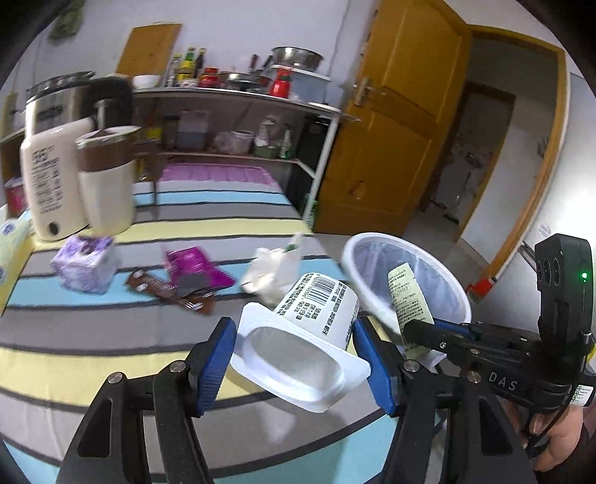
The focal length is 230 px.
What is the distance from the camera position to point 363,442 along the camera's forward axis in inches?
5.19

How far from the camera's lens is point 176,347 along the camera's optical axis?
162 millimetres

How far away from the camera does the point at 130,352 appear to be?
141mm

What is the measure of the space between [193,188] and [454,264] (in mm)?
2152

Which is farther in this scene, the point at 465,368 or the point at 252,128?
the point at 252,128

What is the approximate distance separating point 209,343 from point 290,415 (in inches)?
4.06

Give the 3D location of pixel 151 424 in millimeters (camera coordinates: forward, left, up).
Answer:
(105, 101, -116)

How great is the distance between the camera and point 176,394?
2.24 inches

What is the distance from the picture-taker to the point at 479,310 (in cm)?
63.4

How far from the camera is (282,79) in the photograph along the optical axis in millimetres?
726

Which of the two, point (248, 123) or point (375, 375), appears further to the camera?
point (248, 123)

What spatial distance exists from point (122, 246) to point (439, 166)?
3.271m

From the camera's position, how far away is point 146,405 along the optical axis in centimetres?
5.7

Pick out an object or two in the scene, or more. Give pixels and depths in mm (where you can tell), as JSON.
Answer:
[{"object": "pale green torn paper sachet", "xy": [408, 298], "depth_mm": 183}, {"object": "striped tablecloth", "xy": [93, 335]}, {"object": "crumpled white bag", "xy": [272, 272], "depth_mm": 202}, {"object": "cream-and-brown mug", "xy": [106, 179], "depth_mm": 190}, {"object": "purple carton", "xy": [84, 266]}, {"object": "magenta foil pouch", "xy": [197, 270], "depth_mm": 192}]

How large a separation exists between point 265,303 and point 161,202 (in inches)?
10.27

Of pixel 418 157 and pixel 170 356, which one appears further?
pixel 418 157

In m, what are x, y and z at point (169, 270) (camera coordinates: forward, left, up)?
(0.192, 0.118, -0.010)

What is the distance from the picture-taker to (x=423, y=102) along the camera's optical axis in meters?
0.984
